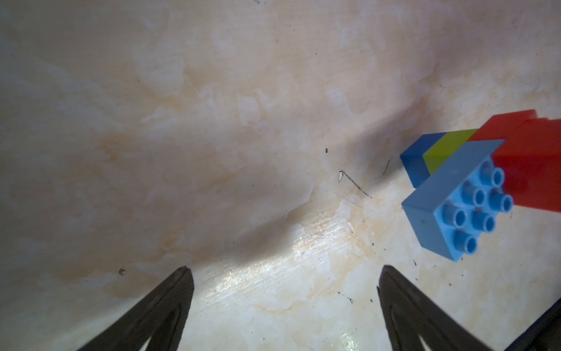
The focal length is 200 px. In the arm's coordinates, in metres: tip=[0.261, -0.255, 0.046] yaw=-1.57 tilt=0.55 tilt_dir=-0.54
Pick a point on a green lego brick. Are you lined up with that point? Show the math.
Green lego brick: pixel (454, 139)
Going straight down, the gripper lands at: (266, 248)
Error right in the picture ≈ 0.126 m
Error up in the picture ≈ 0.067 m
Picture right, in the arm's axes = (cos(yaw), sin(yaw)) = (cos(-1.57), sin(-1.57)) = (0.001, -1.000)
Picture up, in the arm's axes = (-sin(yaw), cos(yaw)) = (1.000, 0.001)
Move = error right × picture right + error up × picture up = 0.126 × (0.001, -1.000) + 0.067 × (1.000, 0.001) = (0.067, -0.126) m
Goal = tip + move = (0.261, -0.255) + (0.067, -0.126) = (0.328, -0.381) m
Distance to move = √(0.067² + (-0.126)²) = 0.143 m
Lined up (within 0.02 m)? 0.143 ≥ 0.02, so no
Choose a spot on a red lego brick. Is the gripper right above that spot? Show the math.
Red lego brick: pixel (501, 125)
Going straight down, the gripper lands at: (266, 248)
Error right in the picture ≈ 0.136 m
Error up in the picture ≈ 0.074 m
Picture right, in the arm's axes = (cos(yaw), sin(yaw)) = (cos(-1.57), sin(-1.57)) = (0.001, -1.000)
Picture up, in the arm's axes = (-sin(yaw), cos(yaw)) = (1.000, 0.001)
Move = error right × picture right + error up × picture up = 0.136 × (0.001, -1.000) + 0.074 × (1.000, 0.001) = (0.074, -0.136) m
Goal = tip + move = (0.261, -0.255) + (0.074, -0.136) = (0.335, -0.391) m
Distance to move = √(0.074² + (-0.136)²) = 0.155 m
Lined up (within 0.02 m)? 0.155 ≥ 0.02, so no
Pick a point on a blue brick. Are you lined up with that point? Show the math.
Blue brick: pixel (460, 194)
Going straight down, the gripper lands at: (266, 248)
Error right in the picture ≈ 0.090 m
Error up in the picture ≈ 0.037 m
Picture right, in the arm's axes = (cos(yaw), sin(yaw)) = (cos(-1.57), sin(-1.57)) = (0.001, -1.000)
Picture up, in the arm's axes = (-sin(yaw), cos(yaw)) = (1.000, 0.001)
Move = error right × picture right + error up × picture up = 0.090 × (0.001, -1.000) + 0.037 × (1.000, 0.001) = (0.037, -0.090) m
Goal = tip + move = (0.261, -0.255) + (0.037, -0.090) = (0.298, -0.345) m
Distance to move = √(0.037² + (-0.090)²) = 0.097 m
Lined up (within 0.02 m)? 0.097 ≥ 0.02, so no
